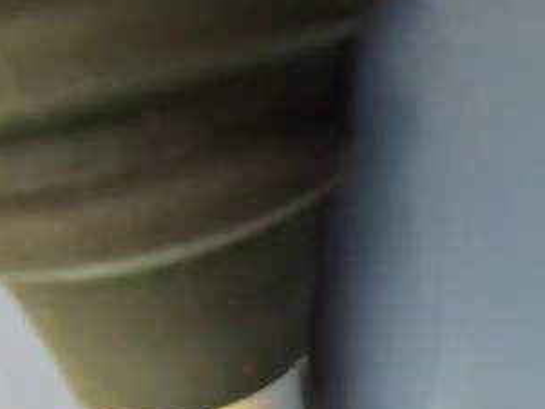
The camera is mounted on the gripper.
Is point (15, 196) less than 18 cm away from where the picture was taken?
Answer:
yes
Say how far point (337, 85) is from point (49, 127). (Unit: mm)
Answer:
roughly 46 mm
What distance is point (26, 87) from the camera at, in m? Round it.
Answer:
0.07 m or so.
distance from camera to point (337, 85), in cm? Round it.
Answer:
The depth is 10 cm.
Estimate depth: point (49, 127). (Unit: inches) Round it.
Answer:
It's about 3 in away.
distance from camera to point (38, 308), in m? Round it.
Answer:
Looks like 0.08 m.
